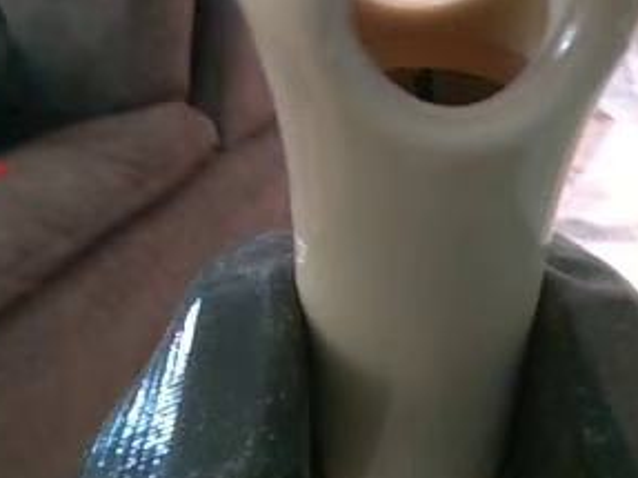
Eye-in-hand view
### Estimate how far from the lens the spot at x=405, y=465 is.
8 centimeters

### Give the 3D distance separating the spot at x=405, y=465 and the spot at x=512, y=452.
1 centimeter

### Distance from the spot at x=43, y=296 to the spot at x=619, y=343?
84 centimeters

